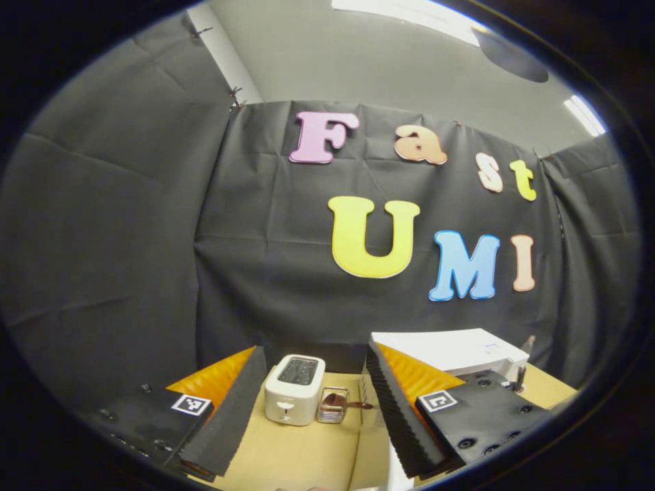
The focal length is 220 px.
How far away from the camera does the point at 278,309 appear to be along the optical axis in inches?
28.93

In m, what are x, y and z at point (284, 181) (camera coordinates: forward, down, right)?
(0.825, -0.294, -0.170)

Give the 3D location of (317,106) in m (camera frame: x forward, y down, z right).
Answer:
(0.878, -0.783, -0.034)

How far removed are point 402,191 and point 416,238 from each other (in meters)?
0.22

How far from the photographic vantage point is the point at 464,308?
0.77 meters

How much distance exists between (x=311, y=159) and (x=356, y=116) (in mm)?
367

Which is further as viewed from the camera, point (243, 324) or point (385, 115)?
point (385, 115)

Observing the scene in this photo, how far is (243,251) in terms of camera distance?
2.468 ft

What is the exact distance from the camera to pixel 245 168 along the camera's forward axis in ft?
2.67

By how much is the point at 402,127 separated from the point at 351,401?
4.170 ft

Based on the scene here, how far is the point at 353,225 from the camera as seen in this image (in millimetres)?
802

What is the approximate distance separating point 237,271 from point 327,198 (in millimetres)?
462

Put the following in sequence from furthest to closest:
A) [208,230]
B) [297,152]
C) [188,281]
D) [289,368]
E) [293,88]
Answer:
[293,88]
[297,152]
[208,230]
[188,281]
[289,368]

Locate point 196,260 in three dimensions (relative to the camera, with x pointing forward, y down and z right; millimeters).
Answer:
(731, 65, -504)

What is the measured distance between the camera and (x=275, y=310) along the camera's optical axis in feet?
2.41

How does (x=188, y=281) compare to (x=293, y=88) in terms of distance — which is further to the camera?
(x=293, y=88)

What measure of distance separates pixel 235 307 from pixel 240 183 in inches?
21.64

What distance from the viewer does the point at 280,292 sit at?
750 mm

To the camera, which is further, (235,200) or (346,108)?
(346,108)

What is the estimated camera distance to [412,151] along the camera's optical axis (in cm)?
83.5

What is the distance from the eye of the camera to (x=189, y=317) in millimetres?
645

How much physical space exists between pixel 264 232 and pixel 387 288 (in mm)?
515

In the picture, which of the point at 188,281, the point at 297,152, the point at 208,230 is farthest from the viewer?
the point at 297,152
